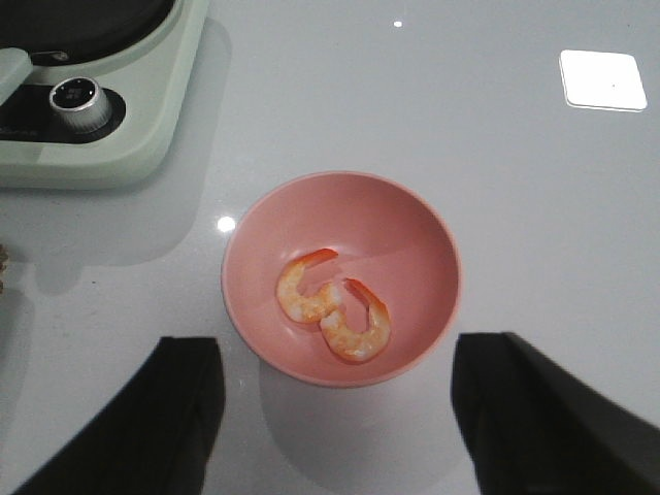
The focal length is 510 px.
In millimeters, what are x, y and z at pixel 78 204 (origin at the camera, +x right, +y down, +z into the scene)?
(-184, -23, 379)

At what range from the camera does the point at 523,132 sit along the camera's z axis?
41.4 cm

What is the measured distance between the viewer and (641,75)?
0.446 m

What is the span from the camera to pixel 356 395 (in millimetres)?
311

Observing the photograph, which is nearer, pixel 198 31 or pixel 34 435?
pixel 34 435

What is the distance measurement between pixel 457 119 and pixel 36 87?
0.316 m

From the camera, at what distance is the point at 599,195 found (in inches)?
15.04

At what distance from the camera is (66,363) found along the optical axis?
0.319 meters

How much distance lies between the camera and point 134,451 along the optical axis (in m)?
0.078

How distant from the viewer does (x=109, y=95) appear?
347 millimetres

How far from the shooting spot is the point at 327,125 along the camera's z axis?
42.0 centimetres

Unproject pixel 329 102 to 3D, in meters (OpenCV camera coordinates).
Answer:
(0.002, -0.113, 0.433)

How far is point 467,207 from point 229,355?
0.200 meters

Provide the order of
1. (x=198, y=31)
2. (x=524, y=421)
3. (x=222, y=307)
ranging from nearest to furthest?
(x=524, y=421) < (x=222, y=307) < (x=198, y=31)

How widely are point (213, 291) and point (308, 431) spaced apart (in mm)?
112

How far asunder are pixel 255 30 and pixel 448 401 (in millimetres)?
367

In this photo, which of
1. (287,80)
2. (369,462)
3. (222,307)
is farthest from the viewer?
(287,80)

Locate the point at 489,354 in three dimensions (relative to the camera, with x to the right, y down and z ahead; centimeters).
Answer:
(3.2, 2.4, 10.2)

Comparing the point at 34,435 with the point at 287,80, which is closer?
the point at 34,435

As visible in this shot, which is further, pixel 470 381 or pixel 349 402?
pixel 349 402

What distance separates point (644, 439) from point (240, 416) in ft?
0.862

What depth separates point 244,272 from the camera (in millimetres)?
302

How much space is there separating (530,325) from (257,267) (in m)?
0.180
